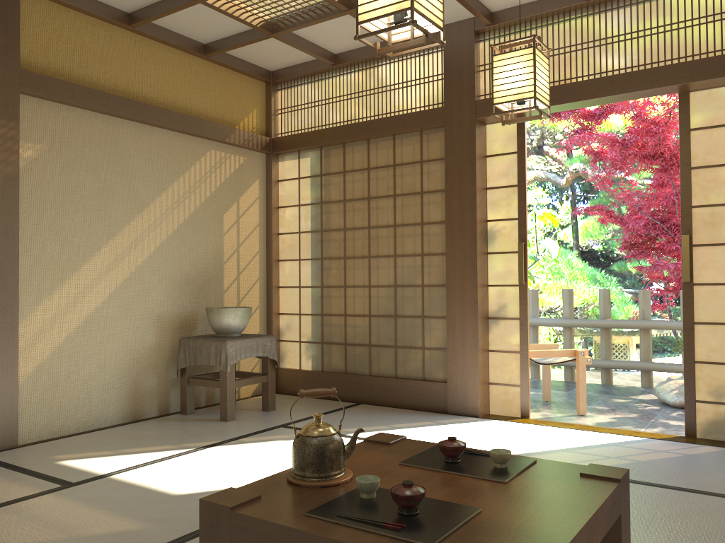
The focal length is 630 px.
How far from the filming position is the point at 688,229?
4049 millimetres

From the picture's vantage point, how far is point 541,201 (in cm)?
1041

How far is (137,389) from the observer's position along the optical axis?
4.68m

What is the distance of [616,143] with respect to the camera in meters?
6.47

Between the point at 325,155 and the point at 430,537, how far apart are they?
14.5ft

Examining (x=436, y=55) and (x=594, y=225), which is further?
(x=594, y=225)

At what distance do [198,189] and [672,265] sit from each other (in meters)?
4.73

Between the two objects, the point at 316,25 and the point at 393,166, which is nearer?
the point at 316,25

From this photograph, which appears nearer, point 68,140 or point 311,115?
point 68,140

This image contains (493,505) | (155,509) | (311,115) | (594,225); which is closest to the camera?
(493,505)

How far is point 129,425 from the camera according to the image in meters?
4.43

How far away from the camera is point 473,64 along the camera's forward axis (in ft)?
15.4

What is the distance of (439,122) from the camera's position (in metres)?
4.86

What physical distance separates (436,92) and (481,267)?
1.45m

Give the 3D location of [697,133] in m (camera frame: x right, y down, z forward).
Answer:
(2.16, -0.89, 4.04)

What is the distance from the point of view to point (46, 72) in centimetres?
415

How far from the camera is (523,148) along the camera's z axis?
468 cm

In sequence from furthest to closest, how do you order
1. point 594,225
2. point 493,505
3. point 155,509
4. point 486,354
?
point 594,225, point 486,354, point 155,509, point 493,505

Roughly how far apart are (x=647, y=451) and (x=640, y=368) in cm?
310

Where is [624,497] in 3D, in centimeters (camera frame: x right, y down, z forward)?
(85, 74, 205)

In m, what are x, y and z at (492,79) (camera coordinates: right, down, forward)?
(0.64, -0.94, 3.08)

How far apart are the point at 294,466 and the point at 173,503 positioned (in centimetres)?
109

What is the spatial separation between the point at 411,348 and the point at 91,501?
277 cm
